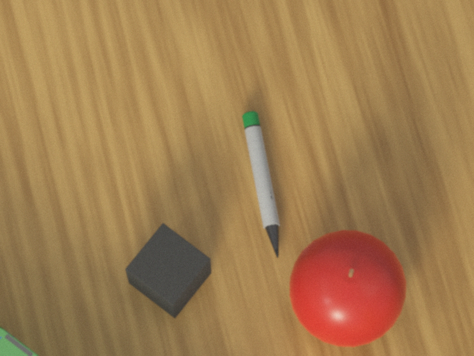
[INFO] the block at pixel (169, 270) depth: 1056 millimetres
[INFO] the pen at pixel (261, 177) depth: 1100 millimetres
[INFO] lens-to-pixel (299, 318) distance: 1048 millimetres
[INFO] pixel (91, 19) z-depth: 1142 millimetres
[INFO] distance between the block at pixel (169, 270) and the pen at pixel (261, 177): 90 millimetres
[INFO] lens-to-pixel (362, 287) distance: 1025 millimetres
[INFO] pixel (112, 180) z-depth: 1110 millimetres
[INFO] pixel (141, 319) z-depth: 1084 millimetres
